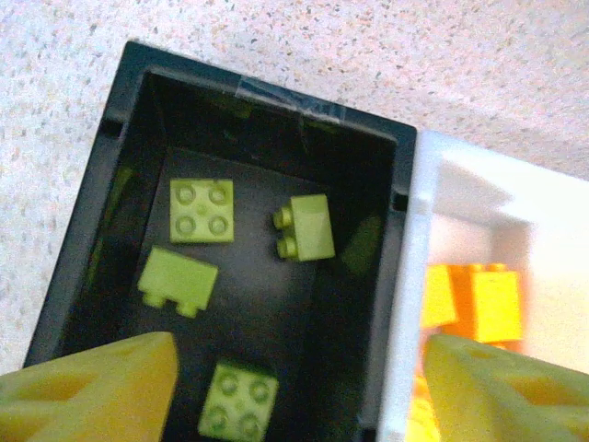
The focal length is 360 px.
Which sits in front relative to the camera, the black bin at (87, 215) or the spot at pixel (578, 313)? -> The black bin at (87, 215) is closer.
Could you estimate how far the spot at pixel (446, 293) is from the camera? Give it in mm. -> It's roughly 195 mm from the lens.
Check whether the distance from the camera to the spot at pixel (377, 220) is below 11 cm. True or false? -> False.
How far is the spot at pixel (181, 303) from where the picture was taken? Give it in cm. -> Depth: 16.7 cm.
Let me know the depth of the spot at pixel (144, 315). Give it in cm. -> About 18.5 cm from the camera.
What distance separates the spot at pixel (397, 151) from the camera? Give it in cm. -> 14.9 cm or so.
